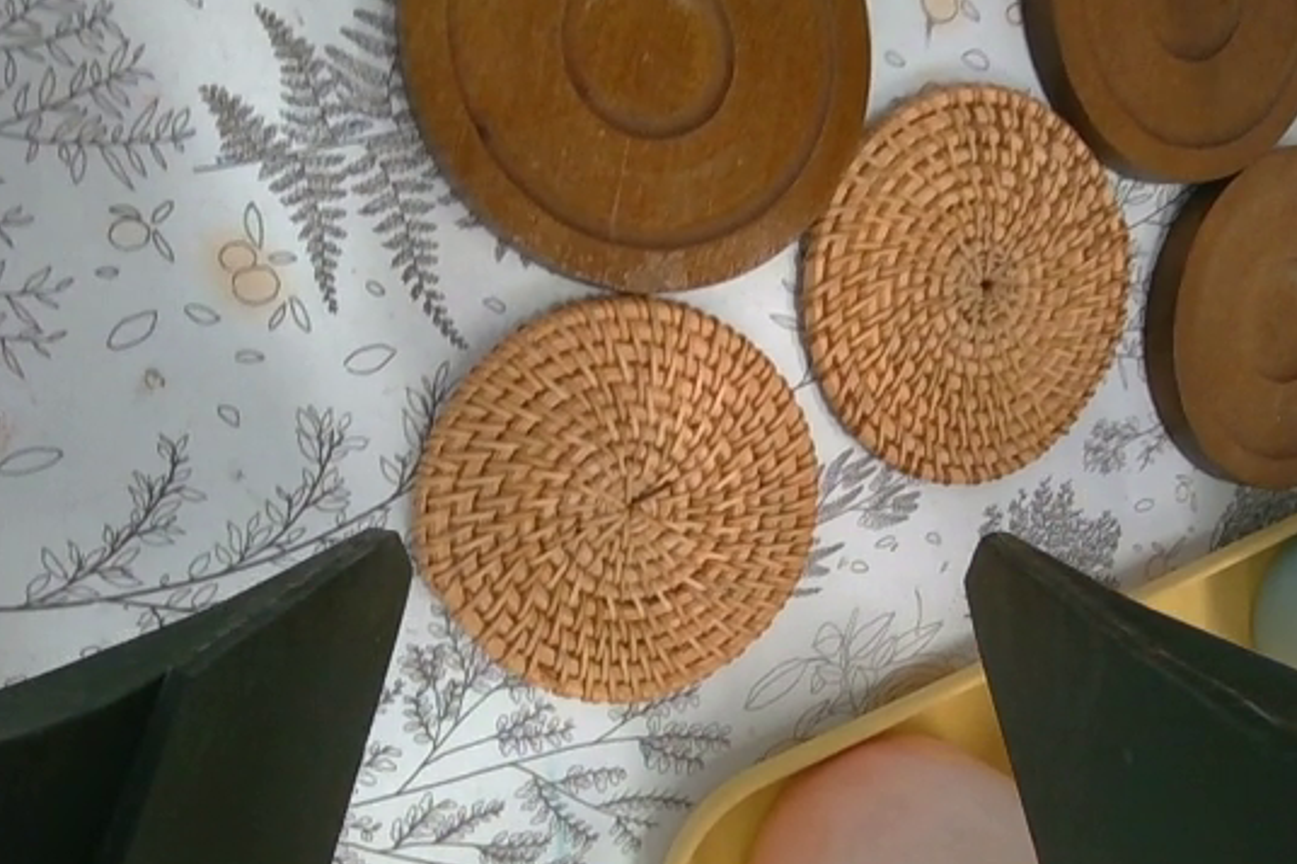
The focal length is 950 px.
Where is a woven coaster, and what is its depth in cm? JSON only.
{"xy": [618, 475], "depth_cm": 22.1}
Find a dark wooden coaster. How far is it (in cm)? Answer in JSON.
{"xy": [635, 18], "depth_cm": 20.5}
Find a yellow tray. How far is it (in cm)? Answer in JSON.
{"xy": [1211, 596], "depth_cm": 31.0}
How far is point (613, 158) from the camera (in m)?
0.206
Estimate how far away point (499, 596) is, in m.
0.214
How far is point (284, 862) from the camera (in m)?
0.107
